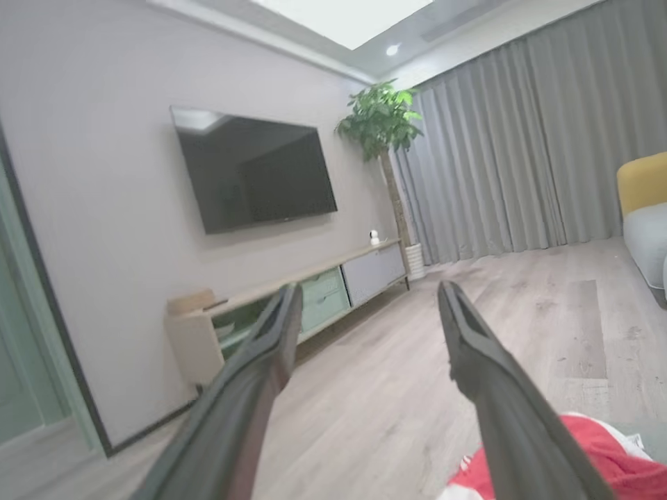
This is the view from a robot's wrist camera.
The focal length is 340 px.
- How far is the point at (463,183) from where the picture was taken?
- around 374.7 centimeters
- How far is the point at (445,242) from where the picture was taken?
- around 400.3 centimeters
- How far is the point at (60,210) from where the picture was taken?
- around 160.1 centimeters
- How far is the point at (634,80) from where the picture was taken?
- around 267.1 centimeters
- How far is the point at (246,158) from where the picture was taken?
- around 229.7 centimeters
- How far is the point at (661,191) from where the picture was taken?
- around 204.8 centimeters
